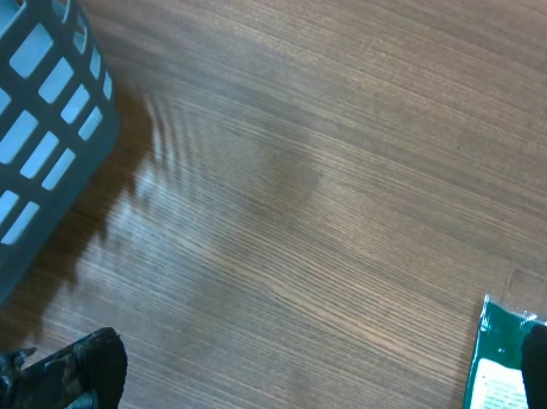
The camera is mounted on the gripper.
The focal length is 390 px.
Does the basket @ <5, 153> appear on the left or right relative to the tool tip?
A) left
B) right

A)

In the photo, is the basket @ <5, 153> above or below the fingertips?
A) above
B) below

A)

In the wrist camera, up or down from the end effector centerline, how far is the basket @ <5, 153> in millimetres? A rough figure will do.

Up by 18 mm

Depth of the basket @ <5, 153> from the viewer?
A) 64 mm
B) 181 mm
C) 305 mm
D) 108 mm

B)

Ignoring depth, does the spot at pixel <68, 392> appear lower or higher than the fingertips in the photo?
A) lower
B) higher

A)

